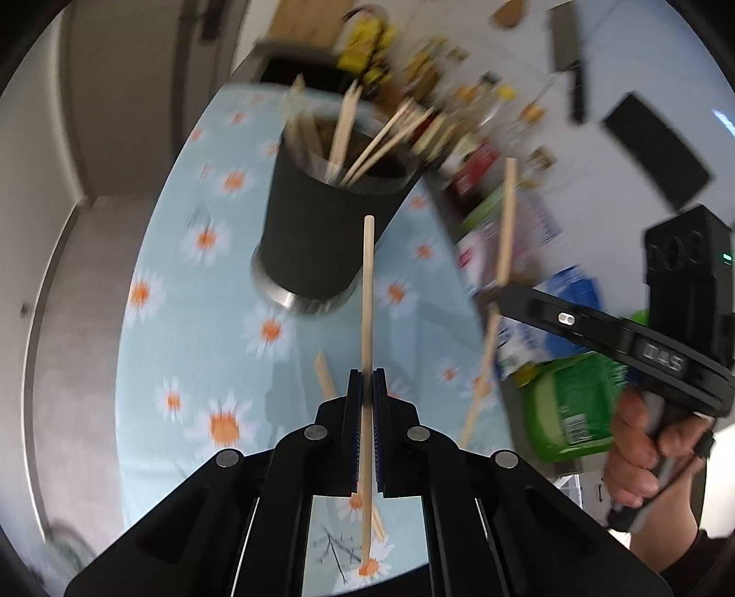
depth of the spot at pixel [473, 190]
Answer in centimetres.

44.1

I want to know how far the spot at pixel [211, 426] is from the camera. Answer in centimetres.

20.0

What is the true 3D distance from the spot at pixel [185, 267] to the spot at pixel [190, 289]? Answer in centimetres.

2.8

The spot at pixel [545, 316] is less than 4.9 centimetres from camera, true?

no

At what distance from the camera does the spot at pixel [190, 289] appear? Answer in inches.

9.7

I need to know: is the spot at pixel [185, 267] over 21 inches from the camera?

no

